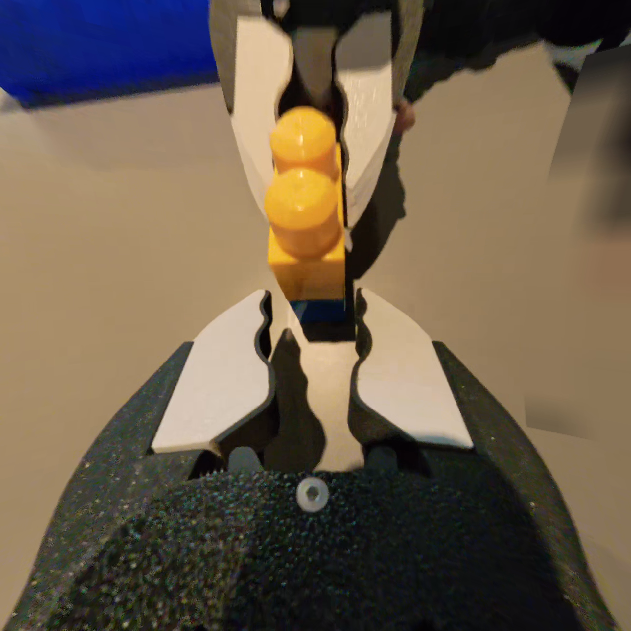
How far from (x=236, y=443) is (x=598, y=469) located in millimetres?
185

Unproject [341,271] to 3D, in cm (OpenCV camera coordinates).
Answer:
(1.1, -1.9, 11.2)

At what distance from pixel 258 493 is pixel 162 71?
15.73 inches

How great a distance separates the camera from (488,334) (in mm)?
163

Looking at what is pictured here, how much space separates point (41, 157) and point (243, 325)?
33.2cm

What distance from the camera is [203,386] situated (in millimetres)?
76

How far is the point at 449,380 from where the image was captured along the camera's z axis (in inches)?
3.14

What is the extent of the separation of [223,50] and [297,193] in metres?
0.10

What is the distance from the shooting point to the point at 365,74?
125mm

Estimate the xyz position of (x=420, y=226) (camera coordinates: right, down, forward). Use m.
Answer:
(0.077, -0.065, 0.194)

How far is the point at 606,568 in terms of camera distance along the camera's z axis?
0.12 m

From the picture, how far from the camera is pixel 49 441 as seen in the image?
0.550ft

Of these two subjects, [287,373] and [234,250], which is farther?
[234,250]

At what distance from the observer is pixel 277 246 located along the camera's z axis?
0.354ft

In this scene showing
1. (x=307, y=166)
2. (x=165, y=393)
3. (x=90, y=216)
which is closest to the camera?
(x=165, y=393)

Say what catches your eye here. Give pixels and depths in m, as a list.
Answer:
- blue block (321,310): 0.152 m
- blue bin (102,51): 0.258 m
- yellow two-stud block (304,211): 0.089 m

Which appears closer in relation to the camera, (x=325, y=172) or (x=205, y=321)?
(x=325, y=172)

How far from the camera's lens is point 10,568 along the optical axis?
0.15 metres
